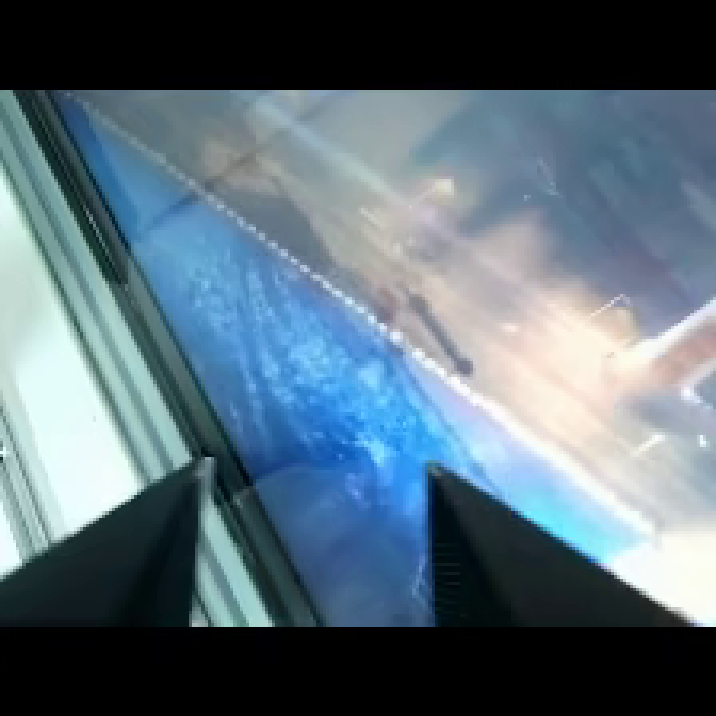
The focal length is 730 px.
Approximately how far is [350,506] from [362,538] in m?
0.023

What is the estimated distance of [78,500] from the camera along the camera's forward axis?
54.4cm

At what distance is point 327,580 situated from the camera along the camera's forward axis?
0.471 meters

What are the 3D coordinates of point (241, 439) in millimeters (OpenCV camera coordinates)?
(-49, 30, 520)

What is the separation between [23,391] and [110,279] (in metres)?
0.115

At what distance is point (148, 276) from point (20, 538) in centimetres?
22.7

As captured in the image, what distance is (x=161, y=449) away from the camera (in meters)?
0.541

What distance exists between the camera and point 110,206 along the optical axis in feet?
2.109

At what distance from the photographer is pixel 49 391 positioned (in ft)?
1.928

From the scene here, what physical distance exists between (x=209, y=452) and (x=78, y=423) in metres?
0.114

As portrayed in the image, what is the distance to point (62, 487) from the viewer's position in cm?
55.2

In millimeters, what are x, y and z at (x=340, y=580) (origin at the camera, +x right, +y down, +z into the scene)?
(19, 117, 467)

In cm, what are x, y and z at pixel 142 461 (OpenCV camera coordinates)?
(-12.5, 4.8, 54.3)

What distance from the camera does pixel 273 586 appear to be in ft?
1.587

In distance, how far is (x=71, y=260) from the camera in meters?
0.633

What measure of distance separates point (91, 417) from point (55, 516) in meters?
0.078

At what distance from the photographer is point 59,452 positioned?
1.853ft

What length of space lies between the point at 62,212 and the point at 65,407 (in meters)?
0.193
